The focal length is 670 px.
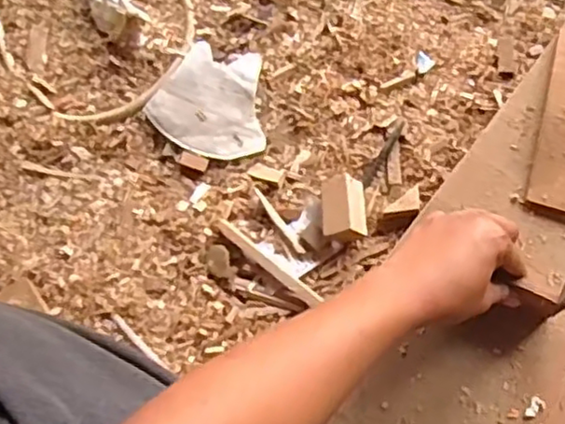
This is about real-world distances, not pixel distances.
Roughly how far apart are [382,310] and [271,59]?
0.36 m

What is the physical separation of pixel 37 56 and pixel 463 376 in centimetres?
52.7

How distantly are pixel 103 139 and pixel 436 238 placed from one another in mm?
358

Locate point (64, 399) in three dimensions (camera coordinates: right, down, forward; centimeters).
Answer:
(-10.8, 9.3, 37.0)

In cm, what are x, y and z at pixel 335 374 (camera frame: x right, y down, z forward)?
(3.2, 9.1, 39.5)

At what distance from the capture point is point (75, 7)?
2.418ft

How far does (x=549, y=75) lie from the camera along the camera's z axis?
61.3 cm

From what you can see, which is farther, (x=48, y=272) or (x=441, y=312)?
(x=48, y=272)

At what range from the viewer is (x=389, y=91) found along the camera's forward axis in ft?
2.26

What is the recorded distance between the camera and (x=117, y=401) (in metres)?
0.39

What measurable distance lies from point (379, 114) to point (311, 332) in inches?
13.13

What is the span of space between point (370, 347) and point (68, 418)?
0.567ft

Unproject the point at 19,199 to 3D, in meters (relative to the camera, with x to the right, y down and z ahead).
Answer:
(-0.246, -0.015, 0.680)

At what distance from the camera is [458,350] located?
1.868 ft

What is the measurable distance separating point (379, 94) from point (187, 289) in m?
0.27

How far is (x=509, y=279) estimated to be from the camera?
534 mm

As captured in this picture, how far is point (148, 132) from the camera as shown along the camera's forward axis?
694mm

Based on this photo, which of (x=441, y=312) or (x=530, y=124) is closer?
(x=441, y=312)

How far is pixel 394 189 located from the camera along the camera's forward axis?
657mm

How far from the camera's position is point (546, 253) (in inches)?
22.89
